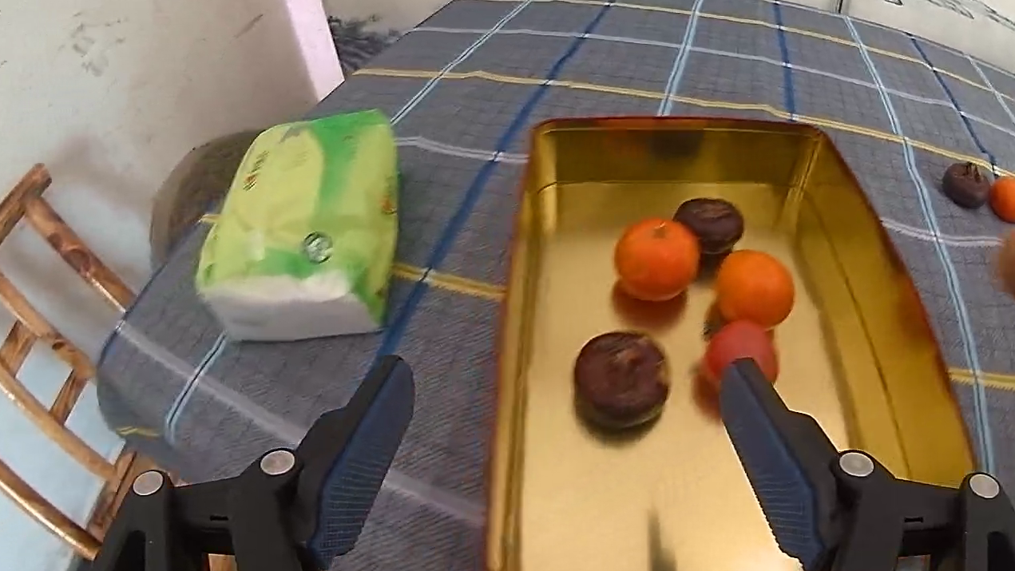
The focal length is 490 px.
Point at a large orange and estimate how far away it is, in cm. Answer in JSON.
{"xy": [751, 287], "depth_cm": 20.9}
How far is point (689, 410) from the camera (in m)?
0.199
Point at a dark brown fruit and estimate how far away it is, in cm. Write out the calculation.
Location: (623, 373)
Endpoints: (574, 383), (668, 377)
Size in pixels = sqrt((668 - 574)**2 + (383 - 377)**2) = 94 px
Real size ~ 3.8 cm
Distance = focal length * real size / size in pixels = 490 * 3.8 / 94 = 19.8 cm
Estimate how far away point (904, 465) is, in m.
0.162
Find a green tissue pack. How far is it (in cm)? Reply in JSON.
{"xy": [299, 250], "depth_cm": 21.2}
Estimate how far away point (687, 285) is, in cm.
23.1
